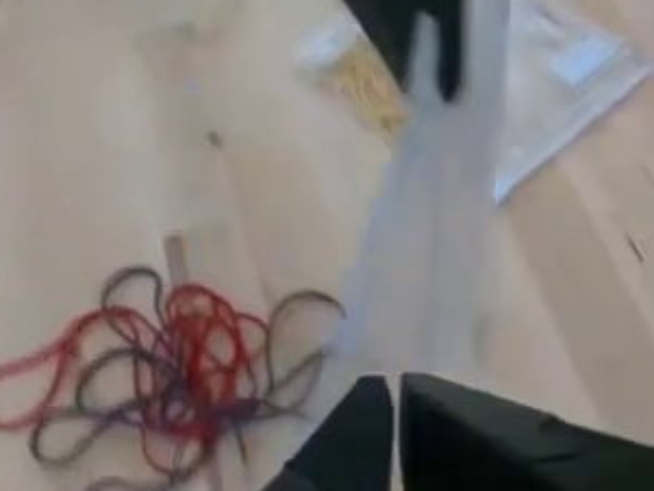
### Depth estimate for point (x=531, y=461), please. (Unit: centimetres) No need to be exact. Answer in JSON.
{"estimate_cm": 7}

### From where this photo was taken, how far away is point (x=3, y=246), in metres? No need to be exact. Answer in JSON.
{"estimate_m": 0.37}

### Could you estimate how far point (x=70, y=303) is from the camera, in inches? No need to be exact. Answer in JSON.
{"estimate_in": 14}

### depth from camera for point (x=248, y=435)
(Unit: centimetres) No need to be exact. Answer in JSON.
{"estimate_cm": 31}

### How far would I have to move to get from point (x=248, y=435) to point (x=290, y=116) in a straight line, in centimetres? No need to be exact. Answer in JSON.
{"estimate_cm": 19}

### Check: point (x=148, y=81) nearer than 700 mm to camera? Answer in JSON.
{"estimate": true}

